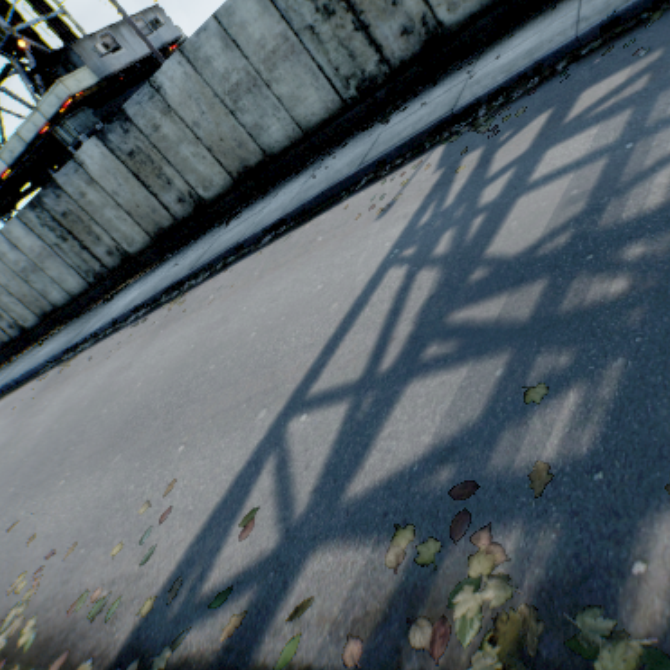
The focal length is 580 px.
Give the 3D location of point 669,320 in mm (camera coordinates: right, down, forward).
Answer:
(1688, -77, 2803)

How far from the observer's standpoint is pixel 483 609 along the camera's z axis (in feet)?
7.82

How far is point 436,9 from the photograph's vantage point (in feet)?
32.1

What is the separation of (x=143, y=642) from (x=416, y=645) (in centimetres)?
215

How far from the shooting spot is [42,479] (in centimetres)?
829

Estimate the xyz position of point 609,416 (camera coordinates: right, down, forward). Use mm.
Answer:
(1285, 373, 2635)

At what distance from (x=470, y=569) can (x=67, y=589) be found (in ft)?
13.1

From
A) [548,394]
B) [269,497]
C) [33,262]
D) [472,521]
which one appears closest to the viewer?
[472,521]

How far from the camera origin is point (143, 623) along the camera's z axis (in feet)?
13.1

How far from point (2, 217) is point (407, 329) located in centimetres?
3385

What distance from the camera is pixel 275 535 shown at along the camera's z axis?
12.2 feet

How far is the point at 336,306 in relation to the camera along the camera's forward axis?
19.4 ft

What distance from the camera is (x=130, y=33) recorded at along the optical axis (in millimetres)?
28016

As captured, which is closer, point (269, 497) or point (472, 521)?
point (472, 521)

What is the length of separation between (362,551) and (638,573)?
1.43 meters

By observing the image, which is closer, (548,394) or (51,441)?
(548,394)

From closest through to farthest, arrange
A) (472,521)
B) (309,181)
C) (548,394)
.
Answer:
(472,521) < (548,394) < (309,181)

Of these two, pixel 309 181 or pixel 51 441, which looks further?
pixel 309 181

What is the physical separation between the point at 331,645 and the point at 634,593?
1.42m

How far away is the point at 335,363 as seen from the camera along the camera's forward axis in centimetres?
495

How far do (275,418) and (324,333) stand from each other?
1.05 m

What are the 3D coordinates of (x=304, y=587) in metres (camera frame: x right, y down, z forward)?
(-0.15, 1.35, 3.20)

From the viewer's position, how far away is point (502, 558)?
248 cm
